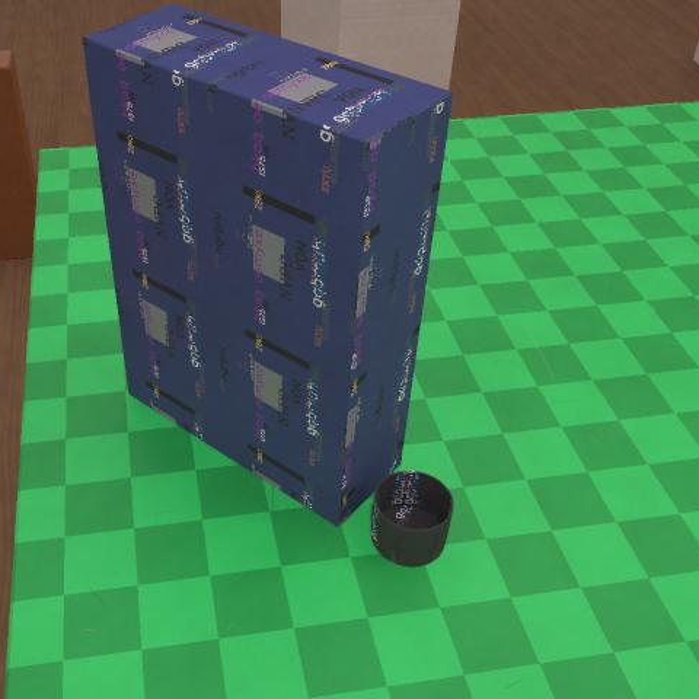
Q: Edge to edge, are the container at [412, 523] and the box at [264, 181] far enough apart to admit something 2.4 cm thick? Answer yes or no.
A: no
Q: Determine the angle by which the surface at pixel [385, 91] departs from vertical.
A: 90°
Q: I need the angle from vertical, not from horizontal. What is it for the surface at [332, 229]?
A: 0°
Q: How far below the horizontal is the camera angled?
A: 40°
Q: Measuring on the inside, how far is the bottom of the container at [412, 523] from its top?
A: 2.9 cm
